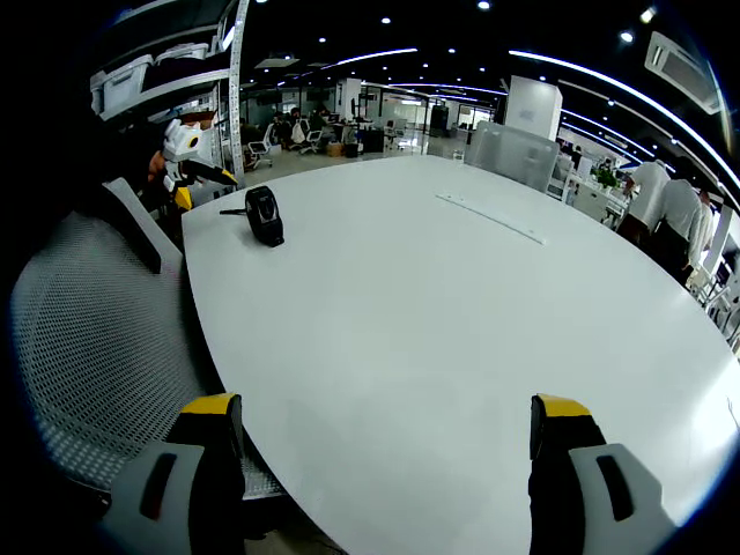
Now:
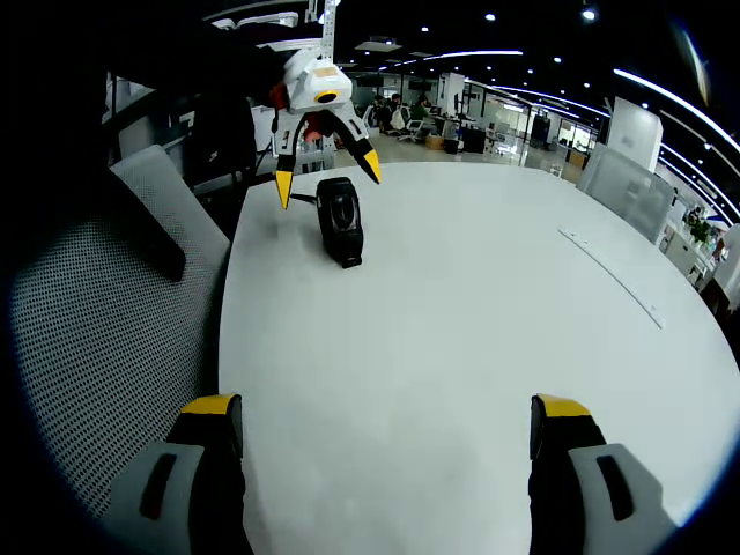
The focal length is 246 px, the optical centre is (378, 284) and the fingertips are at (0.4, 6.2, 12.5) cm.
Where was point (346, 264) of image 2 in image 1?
[273, 244]
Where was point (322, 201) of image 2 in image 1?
[250, 204]
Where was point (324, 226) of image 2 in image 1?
[253, 222]
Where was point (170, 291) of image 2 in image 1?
[152, 284]
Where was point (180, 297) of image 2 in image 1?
[161, 287]
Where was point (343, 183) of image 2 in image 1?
[263, 189]
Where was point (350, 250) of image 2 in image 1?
[275, 234]
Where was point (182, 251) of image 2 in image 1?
[157, 252]
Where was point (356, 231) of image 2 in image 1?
[277, 220]
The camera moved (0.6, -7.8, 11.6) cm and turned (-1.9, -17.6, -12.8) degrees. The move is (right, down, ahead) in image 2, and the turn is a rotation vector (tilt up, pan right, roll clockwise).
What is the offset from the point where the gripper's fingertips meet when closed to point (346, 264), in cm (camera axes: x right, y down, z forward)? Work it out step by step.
Same point in image 1: (273, 244)
Lens distortion: too large to triangulate
Depth by eye ~ 28.5 cm
Right of the camera = (x - centre x) * depth / focal length = (346 - 378) * 28.5 / 246 = -3.7 cm
Down from the camera = (y - centre y) * depth / focal length = (264 - 284) * 28.5 / 246 = -2.3 cm
From the fingertips = (right, down, depth) - fingertips = (-3.7, -2.3, 28.5) - (0.4, 6.2, 12.5) = (-4.1, -8.5, 16.0) cm
Is that point where the fingertips would close? no
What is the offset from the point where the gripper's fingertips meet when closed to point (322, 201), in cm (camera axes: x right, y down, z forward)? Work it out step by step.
Same point in image 1: (250, 204)
Lens distortion: too large to triangulate
Depth by eye ~ 28.4 cm
Right of the camera ~ -6.9 cm
Down from the camera ~ -10.1 cm
From the fingertips = (right, down, depth) - fingertips = (-6.9, -10.1, 28.4) - (0.4, 6.2, 12.5) = (-7.3, -16.3, 15.9) cm
Is that point where the fingertips would close? no
